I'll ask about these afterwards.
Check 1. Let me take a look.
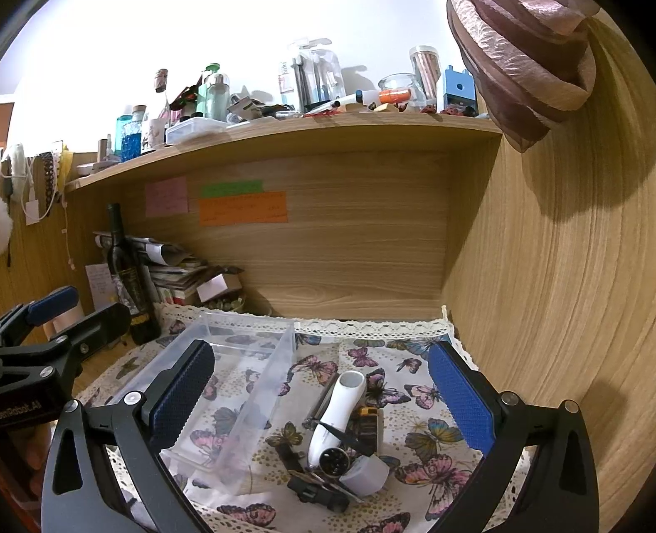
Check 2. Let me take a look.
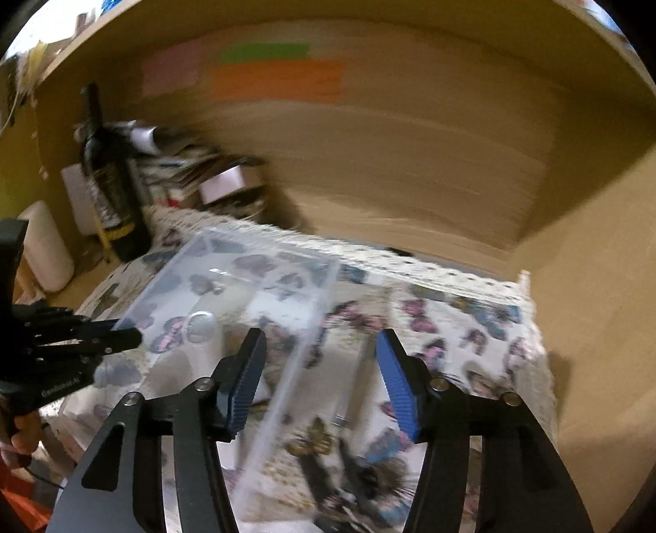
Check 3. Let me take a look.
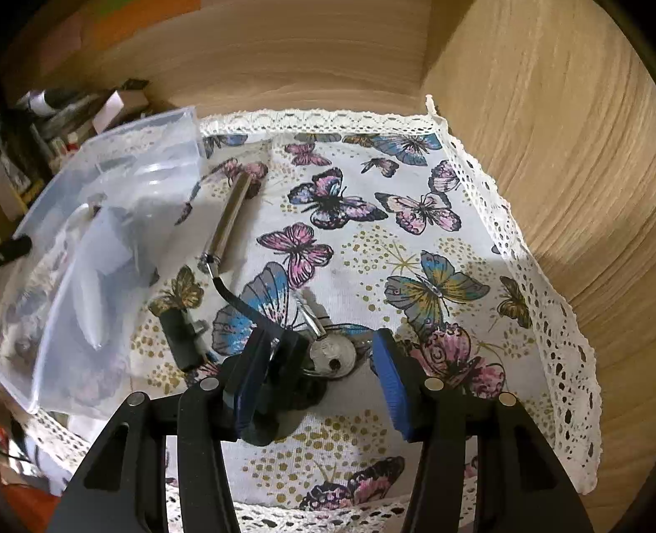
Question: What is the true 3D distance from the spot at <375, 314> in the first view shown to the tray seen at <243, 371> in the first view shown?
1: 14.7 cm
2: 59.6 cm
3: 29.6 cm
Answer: 3

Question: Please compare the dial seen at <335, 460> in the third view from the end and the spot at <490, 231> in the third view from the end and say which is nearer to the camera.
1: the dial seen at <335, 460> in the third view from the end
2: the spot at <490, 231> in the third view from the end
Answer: 1

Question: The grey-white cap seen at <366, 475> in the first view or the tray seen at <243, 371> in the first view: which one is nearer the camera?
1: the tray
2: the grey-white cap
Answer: 2

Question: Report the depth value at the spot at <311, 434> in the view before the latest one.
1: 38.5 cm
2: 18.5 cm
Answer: 2

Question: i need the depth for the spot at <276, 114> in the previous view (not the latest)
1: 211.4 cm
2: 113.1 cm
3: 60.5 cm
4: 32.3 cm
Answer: 4

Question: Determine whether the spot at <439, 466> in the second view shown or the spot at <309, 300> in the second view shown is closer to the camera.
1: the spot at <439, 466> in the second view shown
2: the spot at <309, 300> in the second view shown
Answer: 1

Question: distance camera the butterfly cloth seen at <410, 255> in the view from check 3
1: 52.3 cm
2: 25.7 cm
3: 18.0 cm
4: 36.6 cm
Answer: 3

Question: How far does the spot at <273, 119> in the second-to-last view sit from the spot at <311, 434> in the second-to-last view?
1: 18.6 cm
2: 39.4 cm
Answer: 2

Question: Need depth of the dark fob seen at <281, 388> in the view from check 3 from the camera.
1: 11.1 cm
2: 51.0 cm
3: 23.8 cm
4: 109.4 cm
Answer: 1

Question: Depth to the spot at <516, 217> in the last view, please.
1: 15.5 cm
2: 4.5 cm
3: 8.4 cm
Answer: 1

